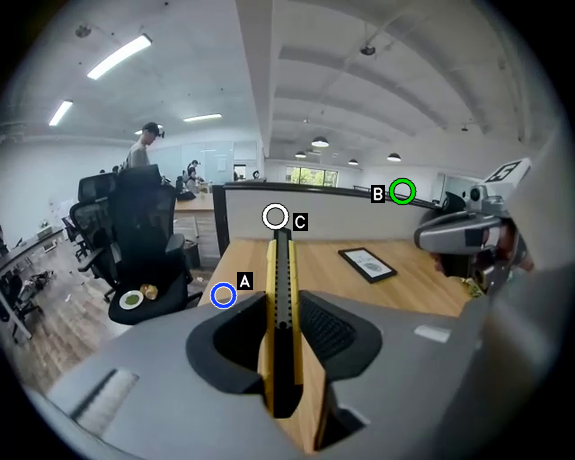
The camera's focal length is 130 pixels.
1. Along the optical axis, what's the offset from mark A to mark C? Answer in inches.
12.0
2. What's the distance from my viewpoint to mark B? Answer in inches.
199.4
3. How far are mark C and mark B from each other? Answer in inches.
287.9
